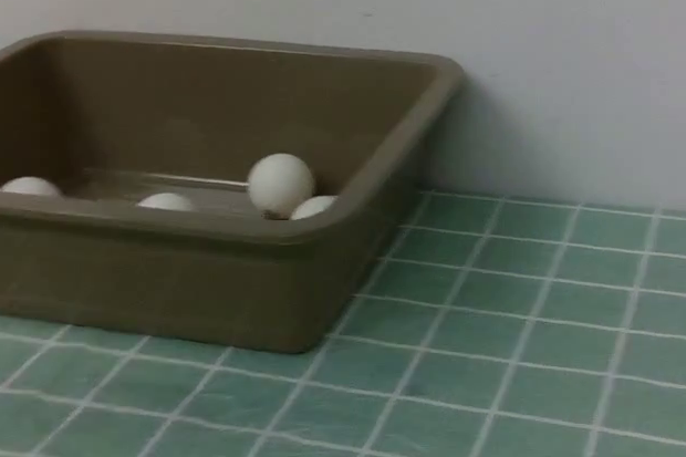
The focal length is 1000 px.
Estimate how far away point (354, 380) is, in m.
0.485
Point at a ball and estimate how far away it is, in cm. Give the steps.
Pixel: (282, 180)
Endpoints: (254, 206), (302, 161)
Apparent span = sqrt((302 - 254)^2 + (206 - 161)^2) = 66 px
True span ≈ 3.9 cm
Distance = focal length * true span / apparent span = 1000 * 3.9 / 66 = 59.1 cm
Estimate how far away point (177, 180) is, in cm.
67.0
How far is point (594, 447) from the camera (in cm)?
43.7
